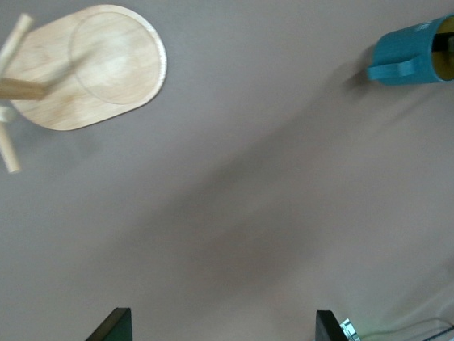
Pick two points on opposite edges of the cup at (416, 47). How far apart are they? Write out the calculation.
True size ≈ 7.7 cm
Edge pixels: (415, 26), (418, 83)
Size in pixels = sqrt((418 - 415)^2 + (83 - 26)^2) = 57 px
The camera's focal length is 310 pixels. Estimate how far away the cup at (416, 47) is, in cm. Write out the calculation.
Distance from the camera = focal length * true size / size in pixels = 310 * 7.7 / 57 = 41.9 cm
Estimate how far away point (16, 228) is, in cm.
47.9
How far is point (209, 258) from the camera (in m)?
0.565
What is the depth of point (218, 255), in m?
0.567
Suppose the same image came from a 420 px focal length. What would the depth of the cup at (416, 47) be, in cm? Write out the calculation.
Distance from the camera = focal length * true size / size in pixels = 420 * 7.7 / 57 = 56.7 cm
